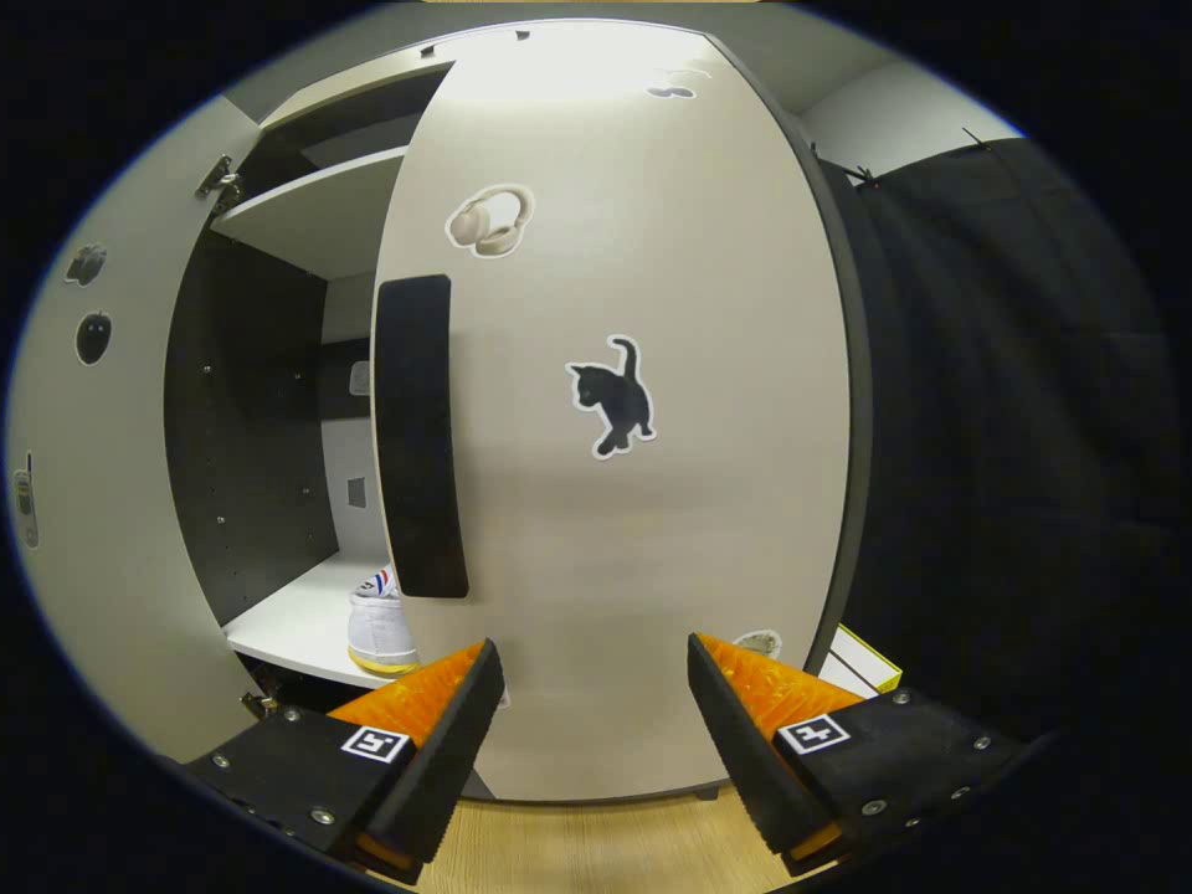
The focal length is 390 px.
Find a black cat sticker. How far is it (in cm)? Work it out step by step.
Pixel: (614, 399)
Edges: (576, 405), (648, 388)
Size in pixels = sqrt((648 - 576)^2 + (405 - 388)^2) = 74 px
Actual size: about 3.7 cm
Distance from the camera = focal length * actual size / size in pixels = 390 * 3.7 / 74 = 19.5 cm
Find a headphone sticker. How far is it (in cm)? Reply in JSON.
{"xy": [491, 221], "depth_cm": 17.3}
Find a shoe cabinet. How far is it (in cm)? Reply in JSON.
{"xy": [266, 399], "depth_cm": 38.4}
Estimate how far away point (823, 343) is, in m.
0.191
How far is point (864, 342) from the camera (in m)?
0.188
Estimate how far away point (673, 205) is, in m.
0.177
